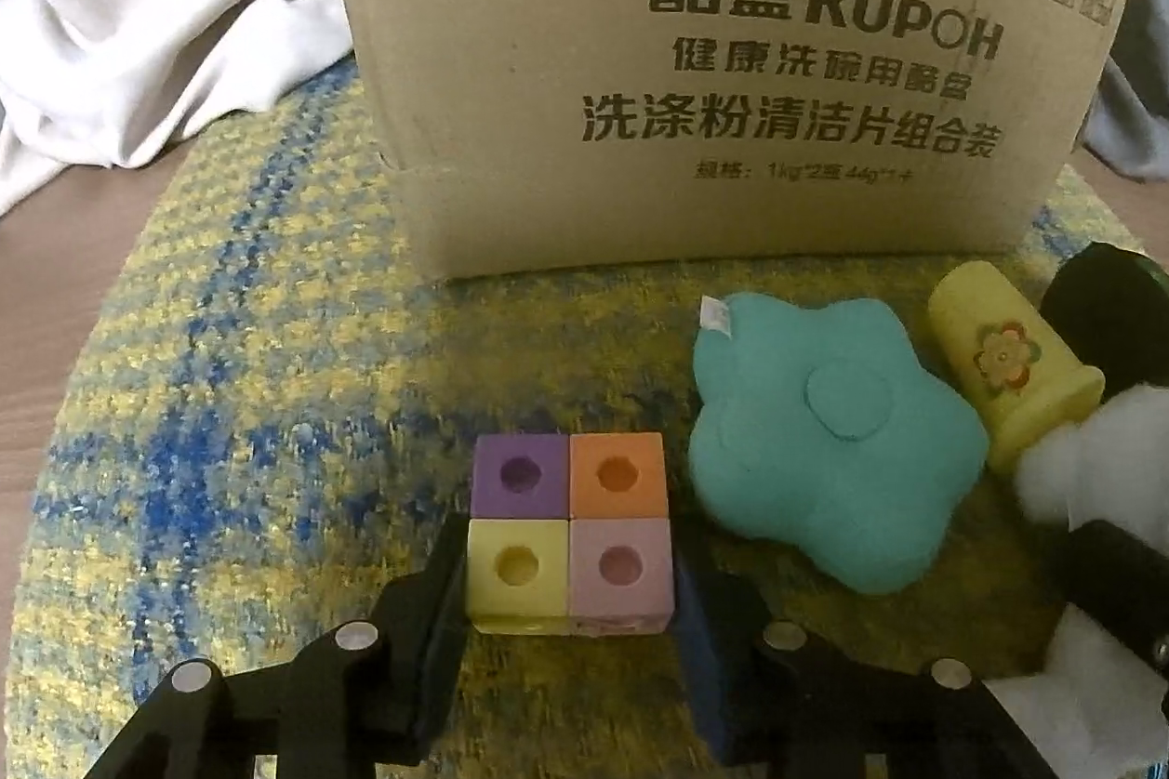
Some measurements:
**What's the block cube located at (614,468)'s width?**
The real width of the block cube located at (614,468) is roughly 1.9 centimeters.

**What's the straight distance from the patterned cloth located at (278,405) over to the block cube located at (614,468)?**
The patterned cloth located at (278,405) and the block cube located at (614,468) sit about 10.2 centimeters from each other.

